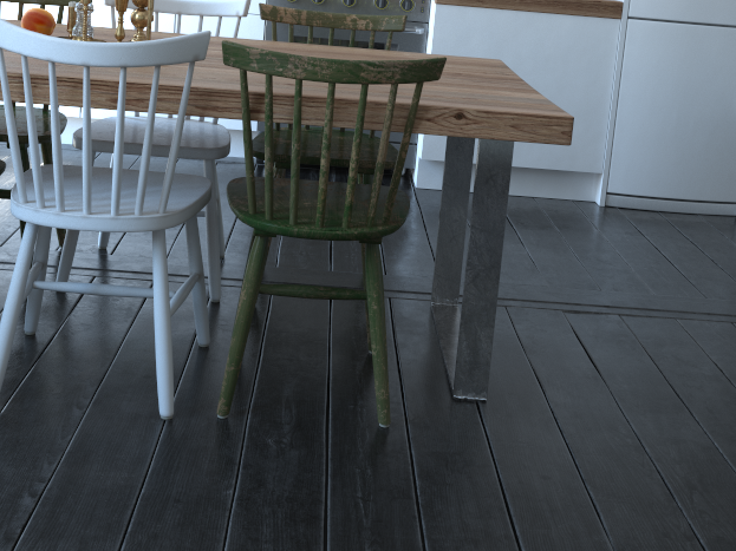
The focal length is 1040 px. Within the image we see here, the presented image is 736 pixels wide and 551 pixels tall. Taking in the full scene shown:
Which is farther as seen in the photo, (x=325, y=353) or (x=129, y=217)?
(x=325, y=353)

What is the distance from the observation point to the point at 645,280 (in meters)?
3.55

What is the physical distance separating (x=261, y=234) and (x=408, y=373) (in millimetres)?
601

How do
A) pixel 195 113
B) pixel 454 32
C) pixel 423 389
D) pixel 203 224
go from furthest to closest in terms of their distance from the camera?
pixel 454 32
pixel 203 224
pixel 423 389
pixel 195 113

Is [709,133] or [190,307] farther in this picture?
[709,133]

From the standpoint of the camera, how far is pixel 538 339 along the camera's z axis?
296 cm

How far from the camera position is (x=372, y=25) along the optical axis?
319 cm

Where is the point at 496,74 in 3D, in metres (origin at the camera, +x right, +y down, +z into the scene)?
(0.36, -0.55, 2.82)

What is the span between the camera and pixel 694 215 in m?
4.47

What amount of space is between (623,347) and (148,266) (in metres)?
1.42

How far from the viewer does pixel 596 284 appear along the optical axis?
3.45 metres

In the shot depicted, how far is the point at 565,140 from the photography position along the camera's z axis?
2.21 meters

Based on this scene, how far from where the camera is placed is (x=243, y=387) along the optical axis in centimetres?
251

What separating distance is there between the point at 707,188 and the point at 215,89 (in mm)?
2901

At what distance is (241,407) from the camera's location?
2412mm

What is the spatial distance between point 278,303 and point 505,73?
921 millimetres

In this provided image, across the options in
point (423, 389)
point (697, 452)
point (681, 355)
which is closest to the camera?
point (697, 452)

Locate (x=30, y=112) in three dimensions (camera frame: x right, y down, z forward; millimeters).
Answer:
(-685, -326, 2085)

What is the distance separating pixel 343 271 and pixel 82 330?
2.99 feet

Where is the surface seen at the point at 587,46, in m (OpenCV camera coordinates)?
(0.92, -0.95, 4.26)

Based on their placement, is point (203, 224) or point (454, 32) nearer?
point (203, 224)

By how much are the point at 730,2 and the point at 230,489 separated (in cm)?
314

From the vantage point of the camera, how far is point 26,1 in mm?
3132
